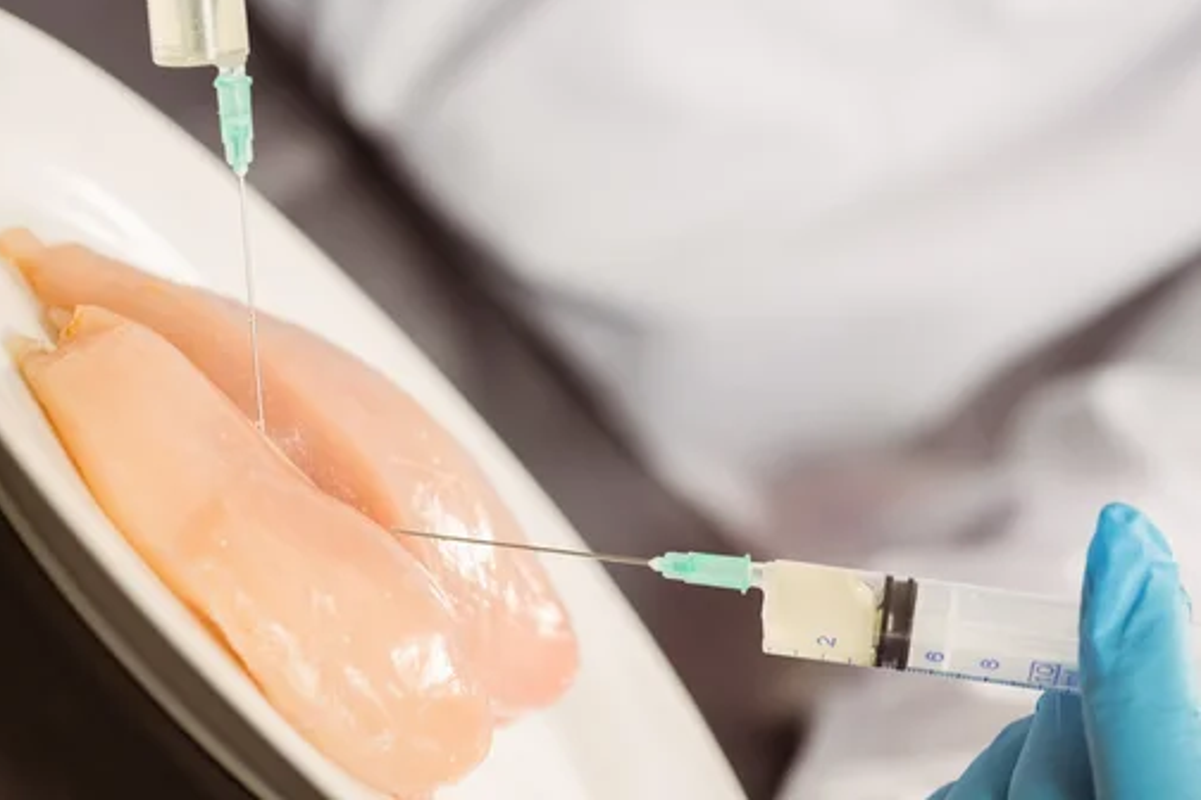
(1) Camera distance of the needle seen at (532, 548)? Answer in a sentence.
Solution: The z-distance from the camera to the needle seen at (532, 548) is 311 mm.
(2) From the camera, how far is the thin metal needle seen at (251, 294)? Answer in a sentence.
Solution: From the lens, the thin metal needle seen at (251, 294) is about 316 mm away.
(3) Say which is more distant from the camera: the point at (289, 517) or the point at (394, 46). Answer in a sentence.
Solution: Of the point at (289, 517) and the point at (394, 46), the one farther from the camera is the point at (394, 46).
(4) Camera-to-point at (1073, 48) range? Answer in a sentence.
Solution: Seen from the camera, the point at (1073, 48) lies at a depth of 308 mm.
